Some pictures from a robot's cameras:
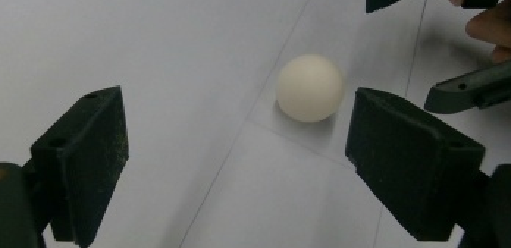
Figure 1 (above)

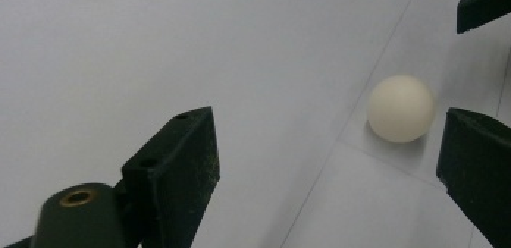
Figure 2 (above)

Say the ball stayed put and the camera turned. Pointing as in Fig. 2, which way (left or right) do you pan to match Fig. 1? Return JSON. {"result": "right"}
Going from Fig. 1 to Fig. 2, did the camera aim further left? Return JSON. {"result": "yes"}
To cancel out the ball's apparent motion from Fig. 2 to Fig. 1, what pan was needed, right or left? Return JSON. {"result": "left"}
